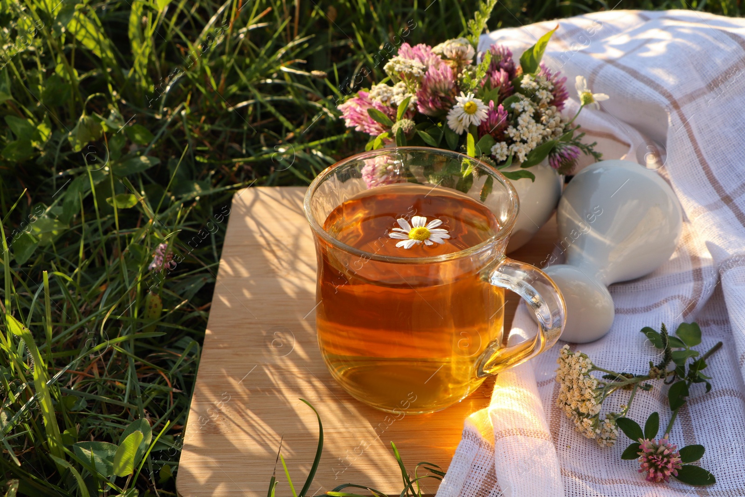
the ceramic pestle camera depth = 47.8 cm
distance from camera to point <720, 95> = 53.8 cm
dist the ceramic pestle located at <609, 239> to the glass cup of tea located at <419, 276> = 13.7 cm
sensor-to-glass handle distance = 39.1 cm
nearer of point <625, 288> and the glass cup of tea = the glass cup of tea
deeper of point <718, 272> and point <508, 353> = point <718, 272>
